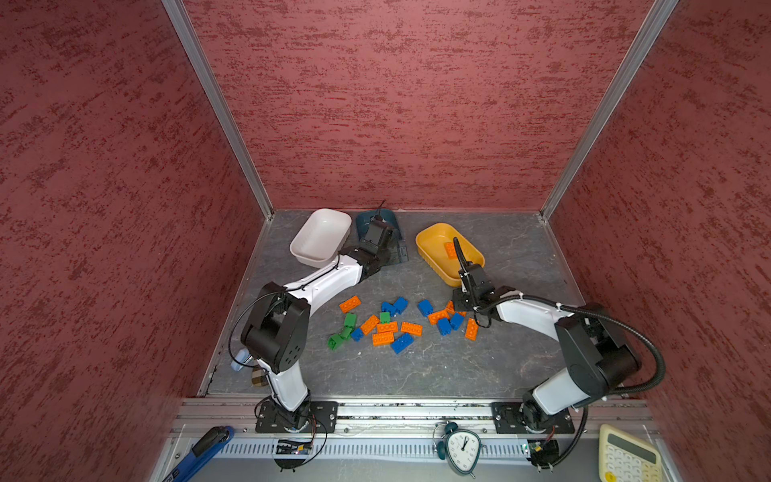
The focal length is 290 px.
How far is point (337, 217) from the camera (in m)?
1.148
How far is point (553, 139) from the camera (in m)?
1.014
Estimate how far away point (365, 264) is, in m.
0.653
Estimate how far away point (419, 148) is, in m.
1.026
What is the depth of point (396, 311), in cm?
94.1
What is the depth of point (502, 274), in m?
1.046
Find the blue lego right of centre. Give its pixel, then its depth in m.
(425, 306), 0.974 m
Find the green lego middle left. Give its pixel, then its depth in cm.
(344, 334), 89.1 cm
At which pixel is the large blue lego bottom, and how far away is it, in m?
(399, 346), 0.866 m
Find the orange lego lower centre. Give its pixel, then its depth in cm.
(378, 340), 87.3 cm
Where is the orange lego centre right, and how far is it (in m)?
(416, 330), 0.902 m
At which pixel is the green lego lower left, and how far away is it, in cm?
(334, 340), 86.3 cm
